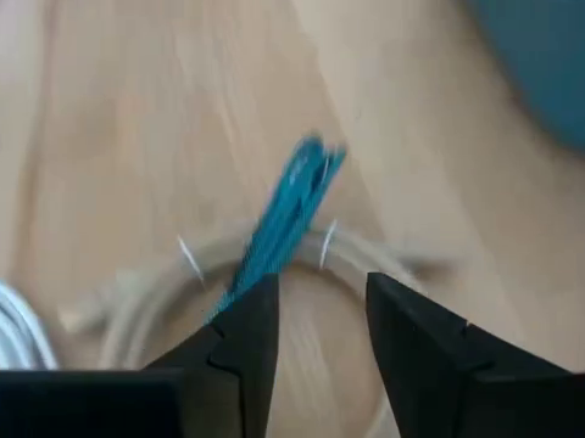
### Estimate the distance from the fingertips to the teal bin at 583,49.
I'd put it at 0.183 metres.

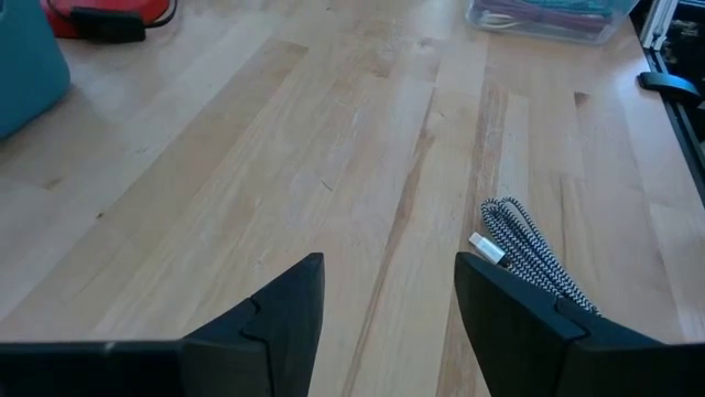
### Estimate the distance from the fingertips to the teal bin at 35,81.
I'd put it at 0.331 metres.

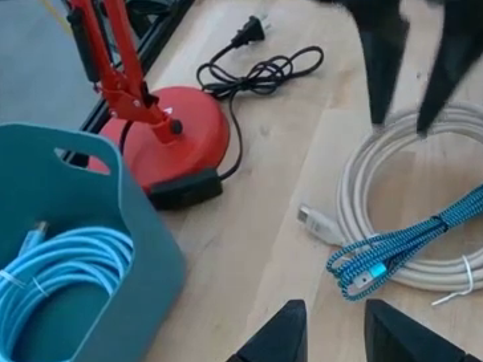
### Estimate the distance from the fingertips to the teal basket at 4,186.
I'd put it at 0.371 metres.

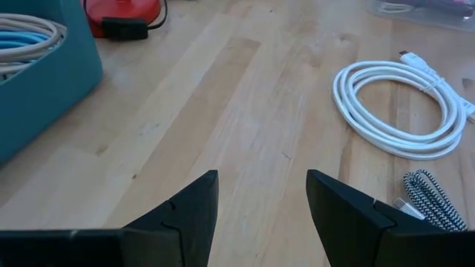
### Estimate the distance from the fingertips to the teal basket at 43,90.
I'd put it at 0.247 metres.

